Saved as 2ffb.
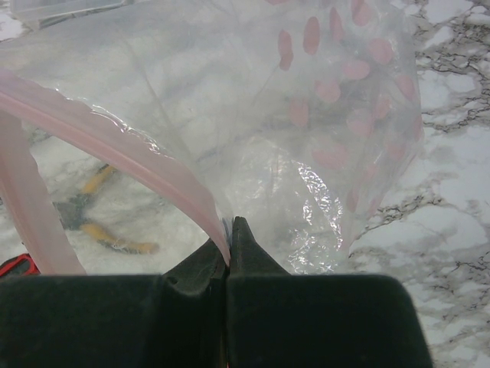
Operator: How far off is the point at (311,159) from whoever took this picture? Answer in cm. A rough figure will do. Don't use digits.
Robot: thirty-four centimetres
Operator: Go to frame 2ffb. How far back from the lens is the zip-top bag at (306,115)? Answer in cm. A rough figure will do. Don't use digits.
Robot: thirty-four centimetres
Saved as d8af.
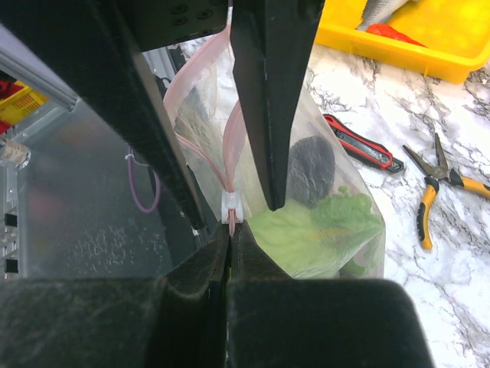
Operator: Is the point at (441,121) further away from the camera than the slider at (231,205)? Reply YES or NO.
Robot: YES
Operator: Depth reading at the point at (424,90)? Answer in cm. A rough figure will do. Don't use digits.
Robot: forty-five centimetres
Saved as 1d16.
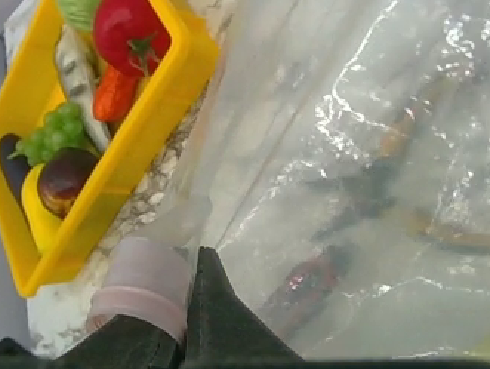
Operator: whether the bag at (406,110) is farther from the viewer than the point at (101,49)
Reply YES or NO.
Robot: NO
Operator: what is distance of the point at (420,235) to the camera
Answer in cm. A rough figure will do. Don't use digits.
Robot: thirty-eight centimetres
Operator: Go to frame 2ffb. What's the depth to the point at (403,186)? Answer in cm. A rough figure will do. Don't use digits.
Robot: thirty-two centimetres
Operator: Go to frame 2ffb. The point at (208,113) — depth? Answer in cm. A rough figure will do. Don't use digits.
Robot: thirty-five centimetres
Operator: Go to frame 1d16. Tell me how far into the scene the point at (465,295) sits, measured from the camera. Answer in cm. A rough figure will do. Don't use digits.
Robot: thirty-six centimetres
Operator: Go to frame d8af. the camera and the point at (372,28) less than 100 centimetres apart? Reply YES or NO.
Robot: YES
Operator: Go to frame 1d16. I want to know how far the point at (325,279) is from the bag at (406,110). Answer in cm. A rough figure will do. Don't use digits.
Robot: thirteen centimetres
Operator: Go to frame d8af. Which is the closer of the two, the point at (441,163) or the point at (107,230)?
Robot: the point at (441,163)
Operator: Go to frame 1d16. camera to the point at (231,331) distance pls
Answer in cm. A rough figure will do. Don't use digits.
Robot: nine centimetres
